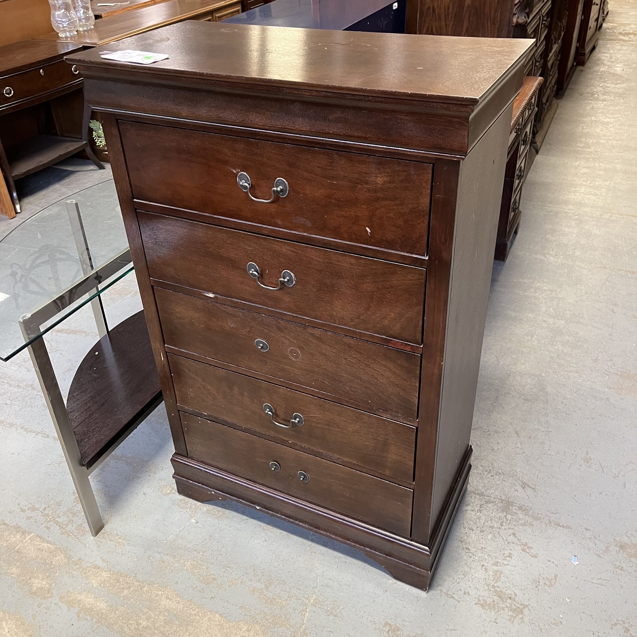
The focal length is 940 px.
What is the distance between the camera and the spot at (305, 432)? approximately 222 cm
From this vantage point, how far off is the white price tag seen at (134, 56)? approximately 188 cm
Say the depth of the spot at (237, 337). approximately 214 cm
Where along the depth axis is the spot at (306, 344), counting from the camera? approximately 205 cm
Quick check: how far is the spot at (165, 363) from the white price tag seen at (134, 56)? approximately 77 cm
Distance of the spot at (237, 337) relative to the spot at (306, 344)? approximately 18 cm
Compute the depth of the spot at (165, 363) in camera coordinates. approximately 233 cm
